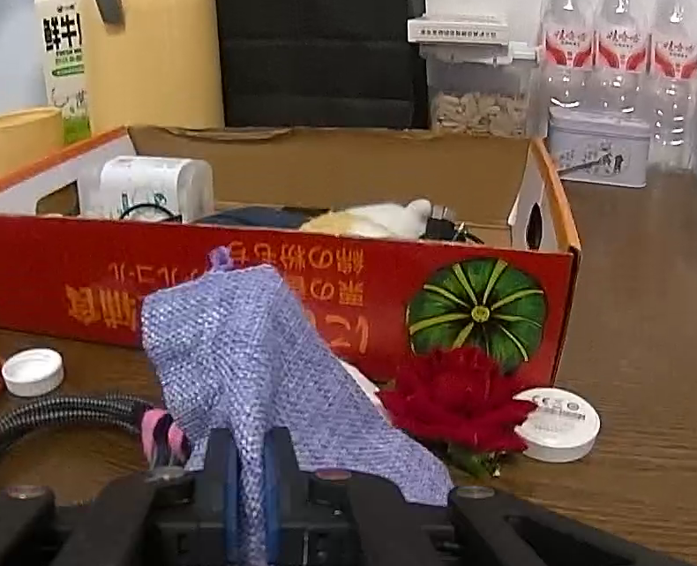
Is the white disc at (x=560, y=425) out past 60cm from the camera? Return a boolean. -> false
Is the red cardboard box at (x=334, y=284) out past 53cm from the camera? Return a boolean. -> false
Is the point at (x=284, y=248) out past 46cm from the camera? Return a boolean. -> false
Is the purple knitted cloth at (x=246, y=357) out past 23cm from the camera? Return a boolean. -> false
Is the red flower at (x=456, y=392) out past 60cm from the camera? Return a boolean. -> false
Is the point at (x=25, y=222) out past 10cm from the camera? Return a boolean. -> true
